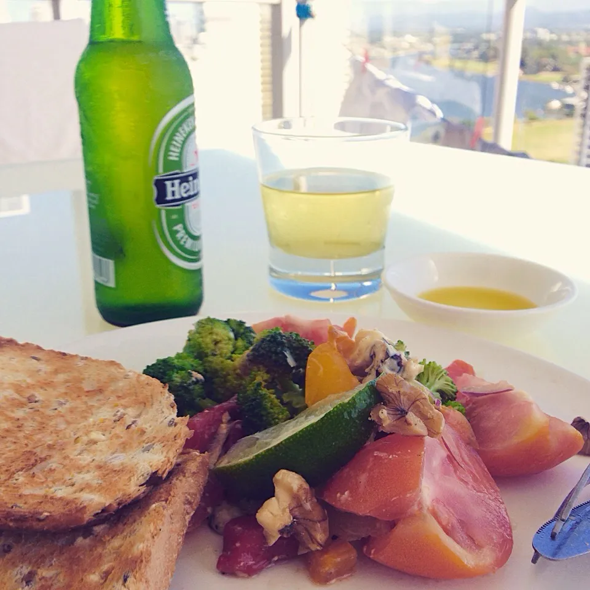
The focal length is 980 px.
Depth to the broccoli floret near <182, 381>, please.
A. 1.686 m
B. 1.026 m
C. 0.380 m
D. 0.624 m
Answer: C
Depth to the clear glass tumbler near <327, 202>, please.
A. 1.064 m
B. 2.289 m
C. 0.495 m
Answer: C
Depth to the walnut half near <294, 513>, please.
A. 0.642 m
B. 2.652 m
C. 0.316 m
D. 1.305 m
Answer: C
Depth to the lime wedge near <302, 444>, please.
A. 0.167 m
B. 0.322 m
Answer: B
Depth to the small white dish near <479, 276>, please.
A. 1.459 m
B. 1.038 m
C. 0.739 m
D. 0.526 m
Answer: D
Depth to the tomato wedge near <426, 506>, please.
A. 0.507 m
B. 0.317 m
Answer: B
